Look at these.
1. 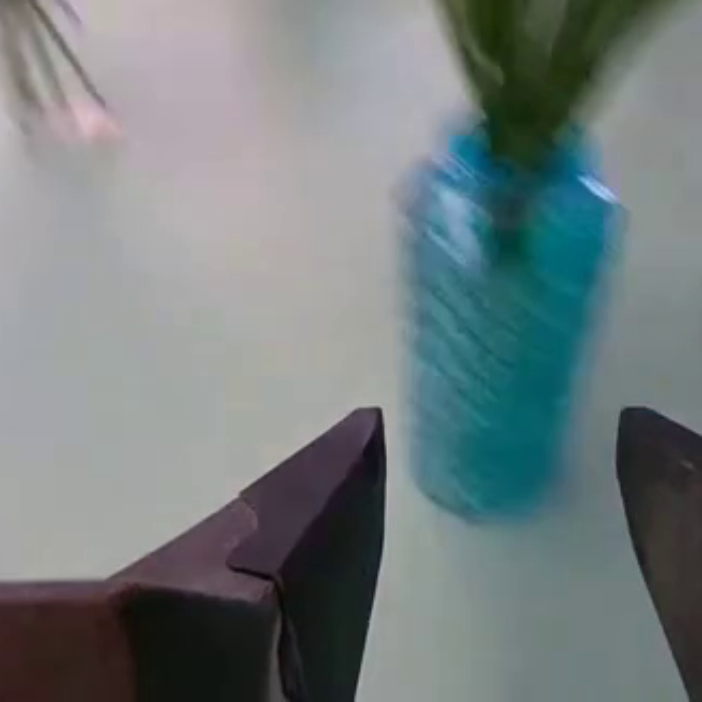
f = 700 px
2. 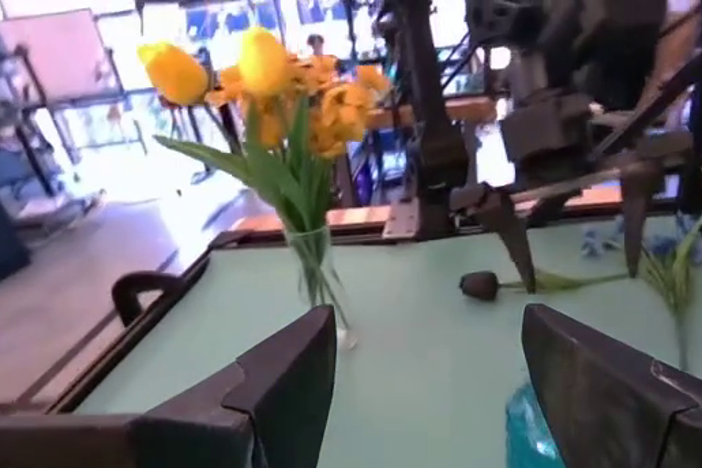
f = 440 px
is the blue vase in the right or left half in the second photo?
right

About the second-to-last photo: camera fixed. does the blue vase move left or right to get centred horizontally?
left

